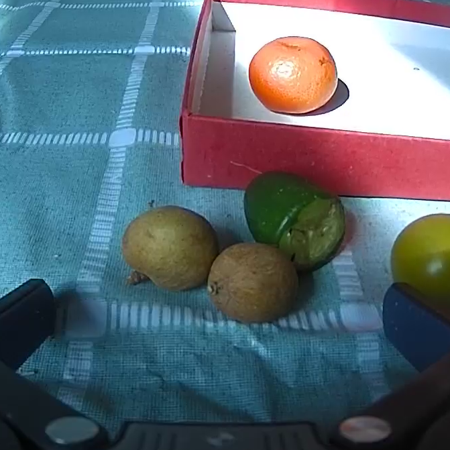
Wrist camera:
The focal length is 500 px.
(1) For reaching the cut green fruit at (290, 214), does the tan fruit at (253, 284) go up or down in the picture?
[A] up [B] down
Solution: A
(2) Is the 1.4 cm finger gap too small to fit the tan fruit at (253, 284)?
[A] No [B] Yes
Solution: B
